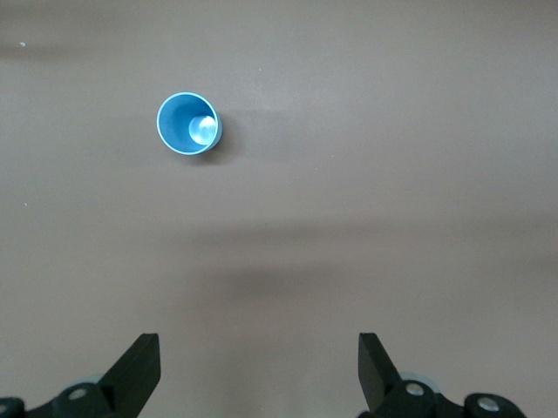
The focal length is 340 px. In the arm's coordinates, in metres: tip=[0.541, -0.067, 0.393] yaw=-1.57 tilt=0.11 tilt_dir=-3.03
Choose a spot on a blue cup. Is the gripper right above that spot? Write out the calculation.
Blue cup: at (188, 122)
Going straight down, the gripper lands at: (272, 203)
Gap right in the image ≈ -0.126 m
Gap up in the image ≈ 0.132 m
Image right, in the arm's axes = (cos(yaw), sin(yaw)) = (cos(-1.57), sin(-1.57)) = (0.001, -1.000)
Image up, in the arm's axes = (-sin(yaw), cos(yaw)) = (1.000, 0.001)
Move = gap right × image right + gap up × image up = -0.126 × (0.001, -1.000) + 0.132 × (1.000, 0.001) = (0.132, 0.126) m
Goal = tip + move = (0.541, -0.067) + (0.132, 0.126) = (0.673, 0.059) m
Distance to move = √(0.132² + 0.126²) = 0.182 m
Lined up (within 0.02 m)? 0.182 ≥ 0.02, so no
